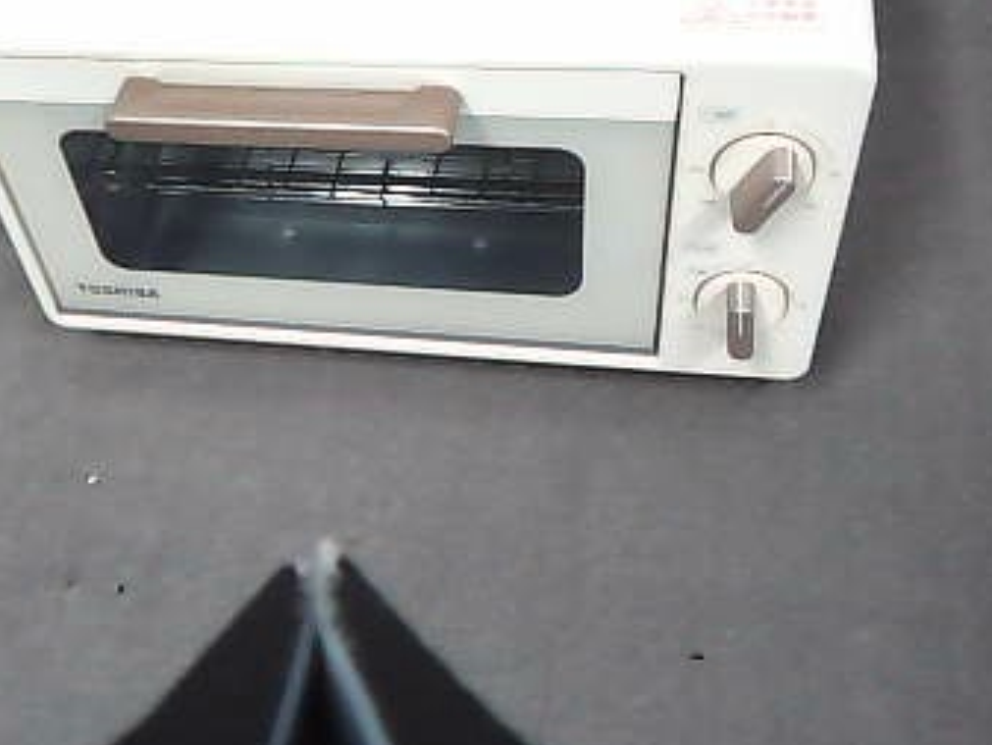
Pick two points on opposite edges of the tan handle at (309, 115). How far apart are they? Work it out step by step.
Real size ≈ 13.1 cm
Edge pixels: (110, 110), (454, 120)
Size in pixels = √((454 - 110)² + (120 - 110)²) = 344 px
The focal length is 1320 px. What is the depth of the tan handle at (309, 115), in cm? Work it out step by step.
Distance = focal length · real size / size in pixels = 1320 · 13.1 / 344 = 50.3 cm
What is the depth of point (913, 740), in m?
0.505
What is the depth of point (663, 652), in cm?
53.9
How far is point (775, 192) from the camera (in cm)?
48.3
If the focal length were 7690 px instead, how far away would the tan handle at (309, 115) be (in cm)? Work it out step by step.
Distance = focal length · real size / size in pixels = 7690 · 13.1 / 344 = 292.8 cm
